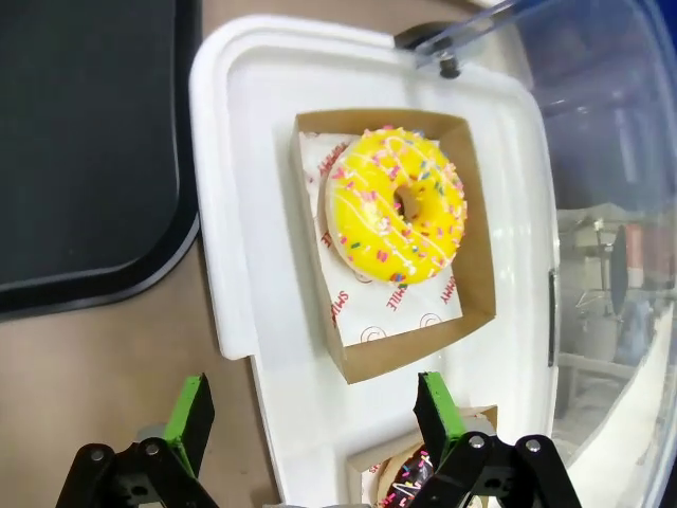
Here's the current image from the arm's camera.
### Estimate depth: the point at x=367, y=279. No need to be exact.
24 centimetres or so.

### hey which is further back, the point at x=537, y=328 or the point at x=96, y=235
Farther: the point at x=537, y=328

### How far from the point at x=367, y=279 is the point at x=537, y=328? No need to be exact.
Just about 21 centimetres.

### The point at x=51, y=488 — depth? No need to be exact.
Depth: 15 centimetres.

### Depth to the point at x=317, y=184, please. No need to be exact.
It's 21 centimetres away.

